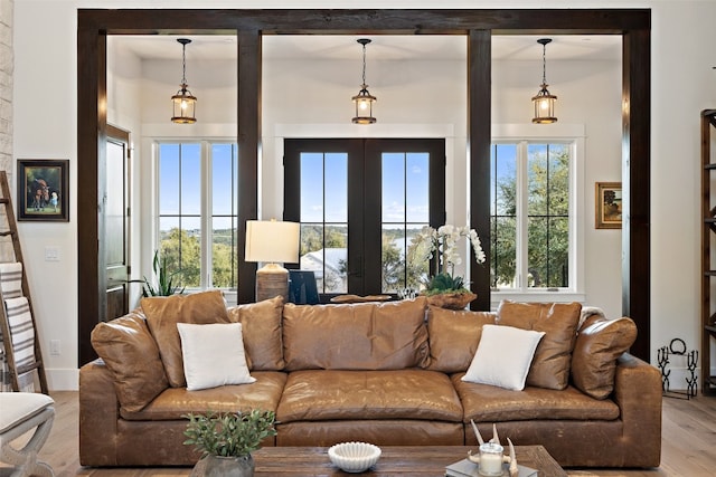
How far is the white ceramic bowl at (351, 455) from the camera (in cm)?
241.6
